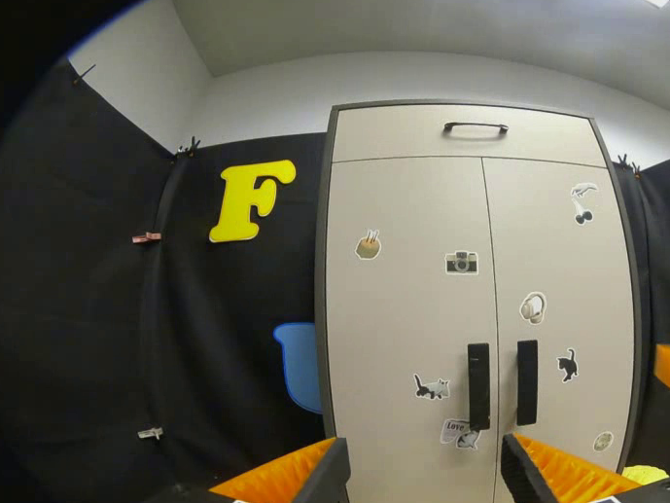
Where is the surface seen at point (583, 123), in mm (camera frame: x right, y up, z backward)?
(485, 346, -453)

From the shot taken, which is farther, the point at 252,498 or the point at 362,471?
the point at 362,471

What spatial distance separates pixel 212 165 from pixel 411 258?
3.154 ft

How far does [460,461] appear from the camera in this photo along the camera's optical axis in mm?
354

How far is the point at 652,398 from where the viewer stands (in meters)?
0.529

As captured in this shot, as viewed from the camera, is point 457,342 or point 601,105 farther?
point 601,105

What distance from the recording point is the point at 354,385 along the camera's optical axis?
0.425 m

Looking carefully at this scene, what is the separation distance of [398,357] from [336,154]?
407mm

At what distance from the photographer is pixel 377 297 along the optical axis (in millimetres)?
452

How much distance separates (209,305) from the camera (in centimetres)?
94.2

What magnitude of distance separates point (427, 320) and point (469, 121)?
429mm

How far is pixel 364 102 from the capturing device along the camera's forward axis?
590 millimetres

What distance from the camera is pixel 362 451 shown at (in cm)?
39.7

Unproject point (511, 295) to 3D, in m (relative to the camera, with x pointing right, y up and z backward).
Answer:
(0.260, -0.069, -0.401)

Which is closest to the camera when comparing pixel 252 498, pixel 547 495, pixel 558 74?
pixel 547 495

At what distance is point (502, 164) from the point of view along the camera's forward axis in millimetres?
467

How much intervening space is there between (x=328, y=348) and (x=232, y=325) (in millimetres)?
578
